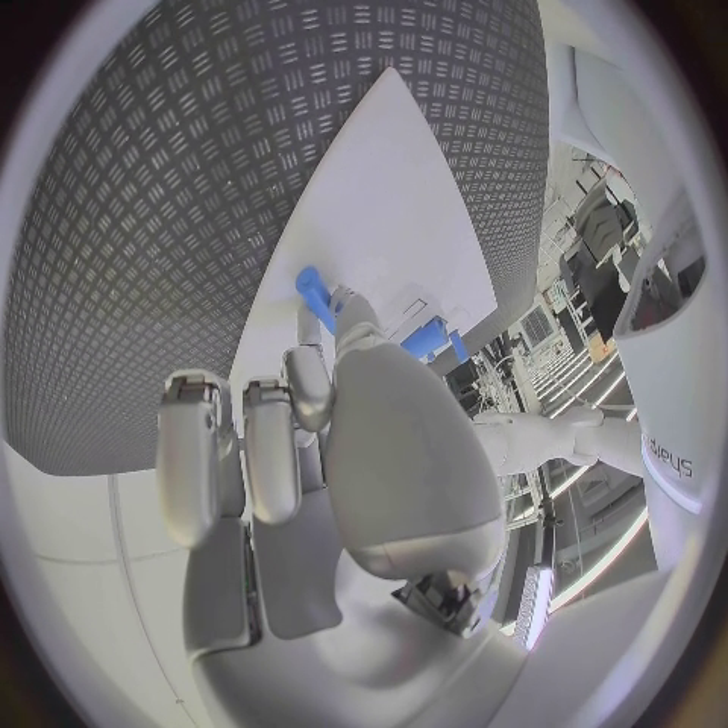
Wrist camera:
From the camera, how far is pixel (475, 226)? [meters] approx. 0.138 meters
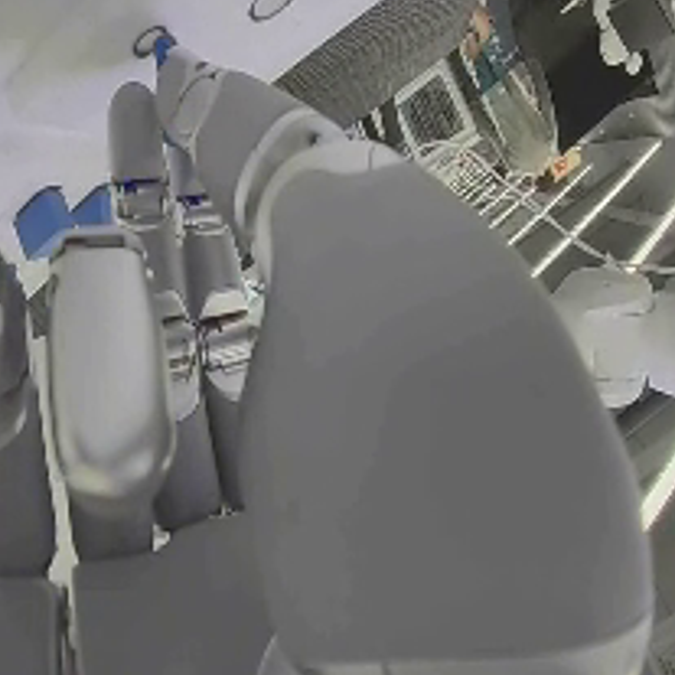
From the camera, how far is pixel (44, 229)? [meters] approx. 0.151 meters
